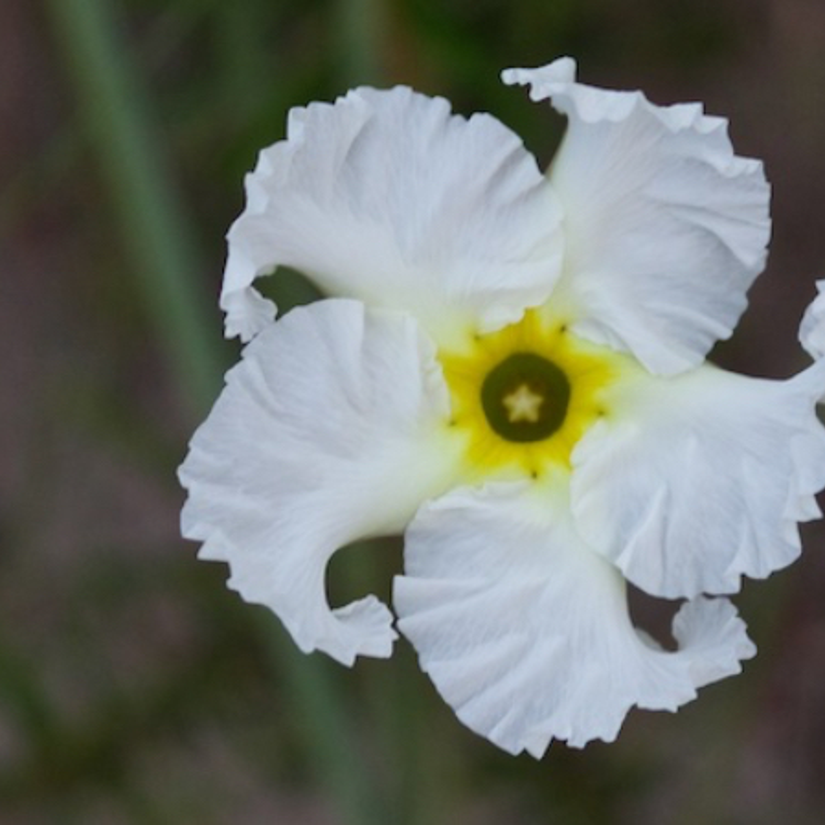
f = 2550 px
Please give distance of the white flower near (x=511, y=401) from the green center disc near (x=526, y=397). ~0.1 centimeters
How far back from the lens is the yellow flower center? ~16.2 centimeters
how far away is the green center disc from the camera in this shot ~16.2 centimeters
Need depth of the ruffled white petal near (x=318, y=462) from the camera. ~14.8 centimeters
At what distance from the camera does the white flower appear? ~16.1 centimeters
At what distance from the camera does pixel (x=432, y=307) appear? ~15.4 centimeters
